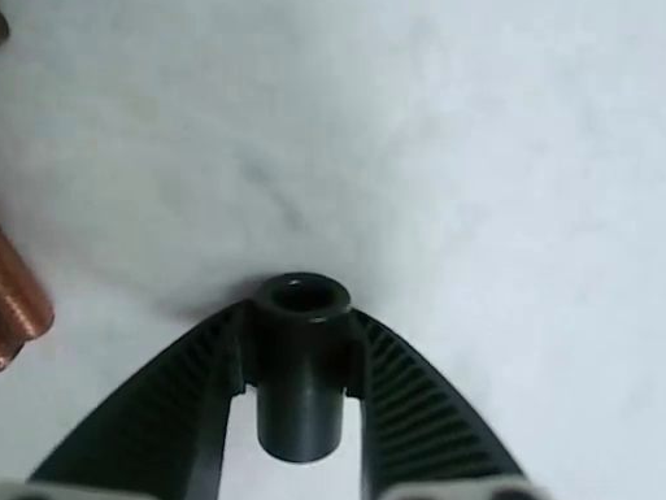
The camera sees the black sleeve seen at (301, 379) at a depth of 12.4 centimeters.
The estimated depth of the point at (500, 95) from the camera is 11.2 centimeters.
The depth of the point at (488, 248) is 12.9 centimeters.
Judging by eye, the point at (284, 29) is 10.5 centimeters from the camera.
The camera sees the point at (323, 39) at a depth of 10.5 centimeters.
In the real scene, the point at (481, 303) and the black sleeve seen at (301, 379) are separated by 4.5 centimeters, point to point.
